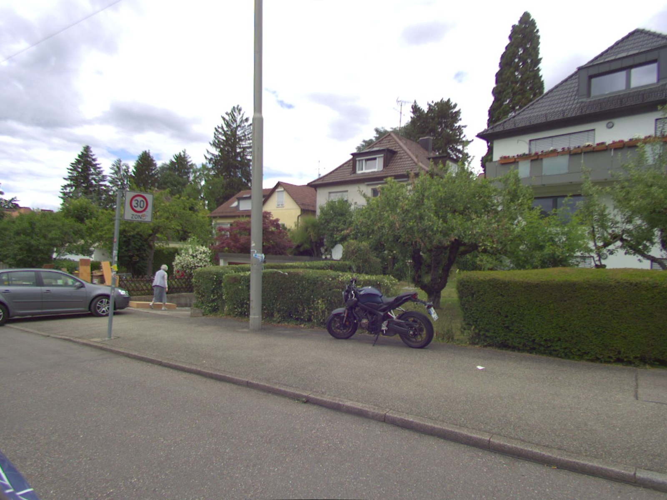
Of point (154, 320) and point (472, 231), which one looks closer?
point (472, 231)

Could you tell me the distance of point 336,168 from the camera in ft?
111

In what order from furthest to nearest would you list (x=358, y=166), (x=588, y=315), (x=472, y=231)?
(x=358, y=166), (x=472, y=231), (x=588, y=315)

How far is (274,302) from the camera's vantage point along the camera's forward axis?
981 cm

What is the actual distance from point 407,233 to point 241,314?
15.4 ft

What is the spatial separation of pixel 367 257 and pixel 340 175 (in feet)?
52.9

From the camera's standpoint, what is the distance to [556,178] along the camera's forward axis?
18.3 meters

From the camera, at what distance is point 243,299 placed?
419 inches

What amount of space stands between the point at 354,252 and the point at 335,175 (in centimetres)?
1676

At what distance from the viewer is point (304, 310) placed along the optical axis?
9.56m

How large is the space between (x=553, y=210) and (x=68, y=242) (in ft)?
67.2

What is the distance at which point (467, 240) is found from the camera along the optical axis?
32.1ft

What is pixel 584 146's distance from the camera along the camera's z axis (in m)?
17.4

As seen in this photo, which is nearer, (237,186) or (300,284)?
(300,284)

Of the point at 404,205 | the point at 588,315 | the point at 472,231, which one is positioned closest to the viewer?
the point at 588,315

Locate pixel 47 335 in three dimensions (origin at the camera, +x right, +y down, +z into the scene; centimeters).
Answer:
(-625, 181, 890)

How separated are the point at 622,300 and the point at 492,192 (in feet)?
16.4

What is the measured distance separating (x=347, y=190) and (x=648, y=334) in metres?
27.1

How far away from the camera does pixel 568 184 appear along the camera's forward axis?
1882 centimetres

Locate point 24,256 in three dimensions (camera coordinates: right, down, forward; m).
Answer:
(-13.17, 0.25, 17.33)

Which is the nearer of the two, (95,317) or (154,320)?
(154,320)

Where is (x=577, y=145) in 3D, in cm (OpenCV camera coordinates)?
(1013, -423, 1765)

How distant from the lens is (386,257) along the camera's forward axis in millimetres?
20020
